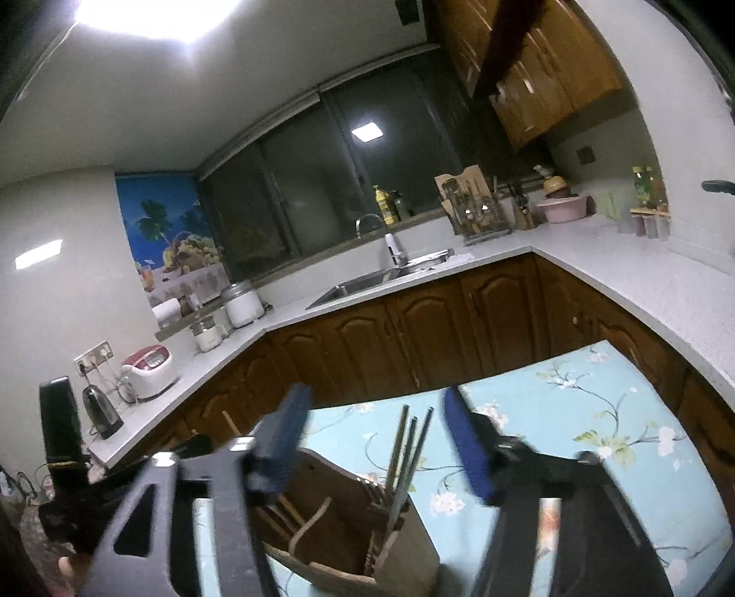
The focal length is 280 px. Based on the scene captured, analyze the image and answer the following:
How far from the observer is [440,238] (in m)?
1.641

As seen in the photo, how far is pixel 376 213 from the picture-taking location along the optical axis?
6.056ft

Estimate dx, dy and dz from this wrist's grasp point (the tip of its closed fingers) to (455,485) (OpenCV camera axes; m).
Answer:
(0.100, 0.173, 0.165)

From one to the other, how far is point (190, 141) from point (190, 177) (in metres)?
0.527

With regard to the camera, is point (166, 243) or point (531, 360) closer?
point (531, 360)

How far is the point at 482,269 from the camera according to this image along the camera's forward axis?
45.05 inches

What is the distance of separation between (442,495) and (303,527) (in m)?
0.191

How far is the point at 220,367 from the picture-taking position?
3.795 ft

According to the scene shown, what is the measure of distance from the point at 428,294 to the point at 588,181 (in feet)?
3.738

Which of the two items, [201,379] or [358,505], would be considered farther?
[201,379]

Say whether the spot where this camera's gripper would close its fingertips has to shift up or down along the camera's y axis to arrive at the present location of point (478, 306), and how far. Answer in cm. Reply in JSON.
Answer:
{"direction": "up", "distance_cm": 7.4}

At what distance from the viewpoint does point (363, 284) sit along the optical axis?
1645 millimetres

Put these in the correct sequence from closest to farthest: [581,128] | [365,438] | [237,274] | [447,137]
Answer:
[365,438] < [581,128] < [447,137] < [237,274]

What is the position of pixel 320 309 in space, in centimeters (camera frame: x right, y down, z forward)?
(-25.8, -3.0, 138.5)

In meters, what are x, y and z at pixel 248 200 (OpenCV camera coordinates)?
(-1.019, -0.941, 2.025)

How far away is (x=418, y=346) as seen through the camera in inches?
52.83

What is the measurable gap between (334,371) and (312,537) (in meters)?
1.358

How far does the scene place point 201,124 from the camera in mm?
1346

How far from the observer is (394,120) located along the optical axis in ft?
5.221

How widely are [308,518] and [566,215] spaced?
1.603 meters

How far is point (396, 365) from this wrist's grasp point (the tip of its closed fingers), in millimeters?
1302

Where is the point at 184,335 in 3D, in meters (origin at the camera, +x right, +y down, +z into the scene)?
(-1.205, 0.128, 1.522)

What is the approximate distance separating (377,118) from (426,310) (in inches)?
54.94

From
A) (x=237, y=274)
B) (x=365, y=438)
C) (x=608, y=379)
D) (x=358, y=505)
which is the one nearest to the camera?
(x=358, y=505)

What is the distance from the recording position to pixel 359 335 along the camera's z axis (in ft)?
4.562

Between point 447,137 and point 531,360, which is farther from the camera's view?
point 447,137

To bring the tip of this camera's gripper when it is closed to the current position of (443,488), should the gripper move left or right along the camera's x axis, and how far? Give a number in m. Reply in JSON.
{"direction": "right", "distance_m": 0.086}
